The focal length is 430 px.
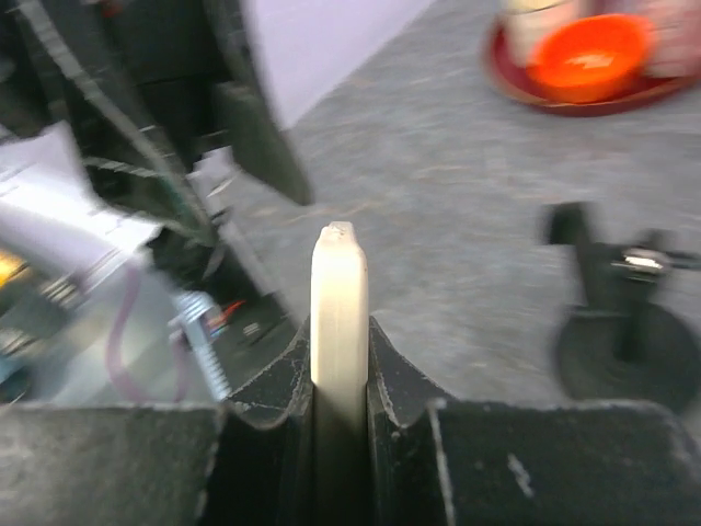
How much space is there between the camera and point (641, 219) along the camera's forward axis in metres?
0.412

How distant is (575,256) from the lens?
0.774ft

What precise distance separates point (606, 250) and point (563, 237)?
0.025m

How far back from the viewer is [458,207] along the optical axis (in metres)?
0.513

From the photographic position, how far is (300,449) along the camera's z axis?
0.218 ft

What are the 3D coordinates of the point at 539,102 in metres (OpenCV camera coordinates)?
(0.230, -0.195, 0.513)

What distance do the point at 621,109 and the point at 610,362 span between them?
299 mm

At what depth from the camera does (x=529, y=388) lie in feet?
1.242

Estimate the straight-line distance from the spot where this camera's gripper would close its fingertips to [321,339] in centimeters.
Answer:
6.2

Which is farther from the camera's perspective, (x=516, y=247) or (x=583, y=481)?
(x=516, y=247)

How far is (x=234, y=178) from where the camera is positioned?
755 millimetres

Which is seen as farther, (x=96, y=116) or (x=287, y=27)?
(x=287, y=27)

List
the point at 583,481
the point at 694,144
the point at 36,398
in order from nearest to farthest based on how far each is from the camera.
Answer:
the point at 583,481 → the point at 694,144 → the point at 36,398

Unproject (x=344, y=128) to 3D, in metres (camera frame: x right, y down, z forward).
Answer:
(-0.007, -0.218, 0.690)

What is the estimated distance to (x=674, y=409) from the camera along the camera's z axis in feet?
1.040

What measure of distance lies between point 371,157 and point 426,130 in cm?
8.5

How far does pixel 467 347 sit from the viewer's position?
0.421 m

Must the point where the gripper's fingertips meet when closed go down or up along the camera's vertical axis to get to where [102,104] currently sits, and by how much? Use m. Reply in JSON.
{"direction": "up", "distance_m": 0.084}

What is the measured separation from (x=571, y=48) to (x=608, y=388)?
1.292 feet

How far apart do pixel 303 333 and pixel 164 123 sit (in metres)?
0.156

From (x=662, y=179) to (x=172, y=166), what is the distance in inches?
18.13

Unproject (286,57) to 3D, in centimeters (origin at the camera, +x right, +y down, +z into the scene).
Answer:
(-10.9, -36.4, 75.1)

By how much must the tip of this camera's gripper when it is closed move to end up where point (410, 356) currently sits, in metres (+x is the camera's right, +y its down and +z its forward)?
(0.066, 0.075, 0.294)

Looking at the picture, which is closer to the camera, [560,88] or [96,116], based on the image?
[96,116]

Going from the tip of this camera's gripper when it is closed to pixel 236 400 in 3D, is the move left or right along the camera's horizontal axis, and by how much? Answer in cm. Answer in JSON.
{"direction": "left", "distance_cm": 1.9}

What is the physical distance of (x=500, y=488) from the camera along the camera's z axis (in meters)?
0.030

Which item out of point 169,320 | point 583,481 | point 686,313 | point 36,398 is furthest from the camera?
point 36,398
